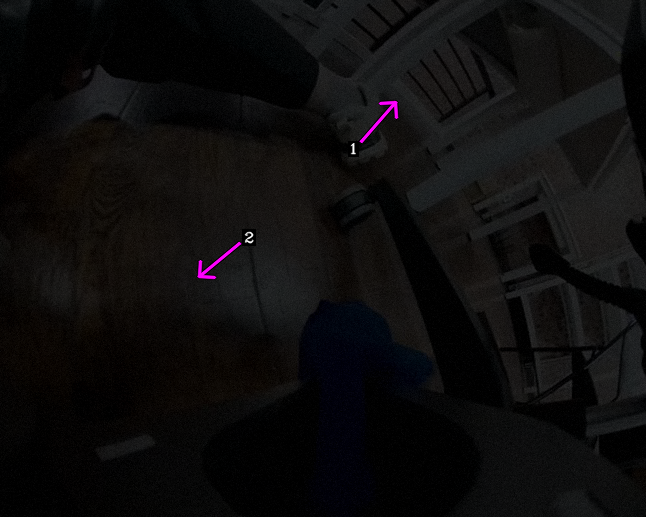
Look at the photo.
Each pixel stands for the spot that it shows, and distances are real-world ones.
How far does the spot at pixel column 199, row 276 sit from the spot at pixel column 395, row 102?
approximately 163.2 cm

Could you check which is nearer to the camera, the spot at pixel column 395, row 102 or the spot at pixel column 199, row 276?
the spot at pixel column 199, row 276

